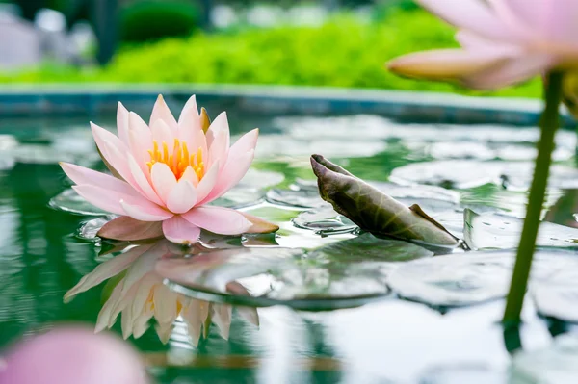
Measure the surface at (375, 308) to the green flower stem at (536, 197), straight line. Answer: 128 millimeters
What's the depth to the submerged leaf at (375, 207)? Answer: 686 millimeters
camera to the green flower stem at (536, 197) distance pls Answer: 500 millimeters
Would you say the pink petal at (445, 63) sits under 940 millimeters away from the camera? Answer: yes
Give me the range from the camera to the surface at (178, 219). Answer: 682 millimeters
